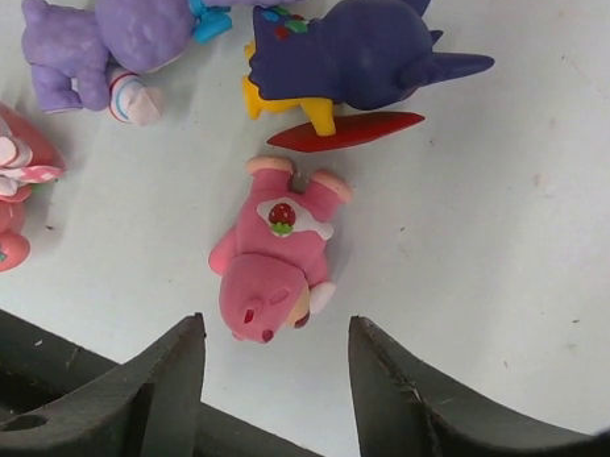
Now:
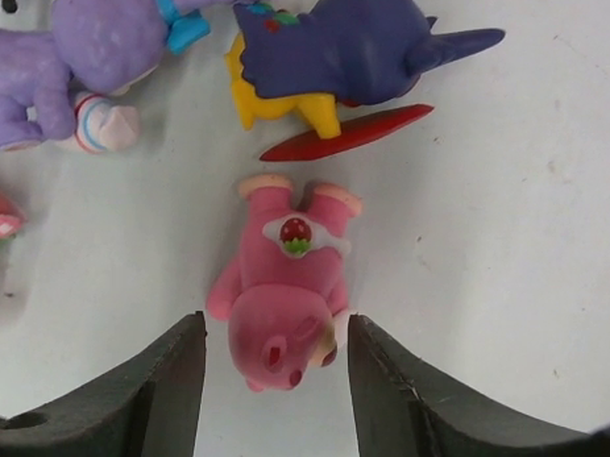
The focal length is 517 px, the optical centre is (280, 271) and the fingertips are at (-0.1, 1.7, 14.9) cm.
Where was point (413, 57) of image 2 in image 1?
[404, 75]
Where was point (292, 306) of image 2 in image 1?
[273, 275]
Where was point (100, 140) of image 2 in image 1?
[129, 114]
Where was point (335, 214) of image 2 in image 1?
[326, 199]
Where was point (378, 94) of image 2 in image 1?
[371, 103]
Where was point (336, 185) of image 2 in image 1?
[333, 172]
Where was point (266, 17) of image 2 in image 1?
[278, 24]
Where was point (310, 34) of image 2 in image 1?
[316, 43]
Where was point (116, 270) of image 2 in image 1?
[138, 219]
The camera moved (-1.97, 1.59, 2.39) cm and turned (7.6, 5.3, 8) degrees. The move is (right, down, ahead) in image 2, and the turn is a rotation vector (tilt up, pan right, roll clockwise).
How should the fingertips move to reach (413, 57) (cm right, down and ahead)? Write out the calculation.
Match in image 1: (404, 75)
Lens distortion: small
Without the rotation = (404, 75) rotated by (-7.6, -5.3, -8) degrees = (328, 141)
Shift in x = 328 - 413 = -85 px
Pixels from centre = 328 - 280 = 48 px
Depth = (focal length * move right - pixels from centre * move ahead) / shift = (517 * (-1.97) - 48 * 2.39) / (-85) = (-1018.49 - 114.72) / (-85) = -1133.21 / (-85) = 13.3 cm
Right of the camera = (x - centre x) * depth / focal length = (413 - 280) * 13.3 / 517 = 3.4 cm
Down from the camera = (y - centre y) * depth / focal length = (57 - 271) * 13.3 / 517 = -5.5 cm
From the fingertips = (right, down, depth) - fingertips = (3.4, -5.5, 13.3) - (-0.1, 1.7, 14.9) = (3.5, -7.2, -1.6) cm
Would closing now pinch that exact spot? no
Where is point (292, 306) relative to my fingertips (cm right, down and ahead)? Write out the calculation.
Match in image 1: (273, 275)
Lens distortion: small
Without the rotation = (273, 275) rotated by (-7.6, -5.3, -8) degrees = (230, 348)
Shift in x = 230 - 292 = -62 px
Pixels from centre = 230 - 280 = -50 px
Depth = (focal length * move right - pixels from centre * move ahead) / shift = (517 * (-1.97) - (-50) * 2.39) / (-62) = (-1018.49 - (-119.5)) / (-62) = -898.99 / (-62) = 14.5 cm
Right of the camera = (x - centre x) * depth / focal length = (292 - 280) * 14.5 / 517 = 0.3 cm
Down from the camera = (y - centre y) * depth / focal length = (306 - 271) * 14.5 / 517 = 1.0 cm
From the fingertips = (right, down, depth) - fingertips = (0.3, 1.0, 14.5) - (-0.1, 1.7, 14.9) = (0.4, -0.7, -0.4) cm
Would closing now pinch that exact spot? yes
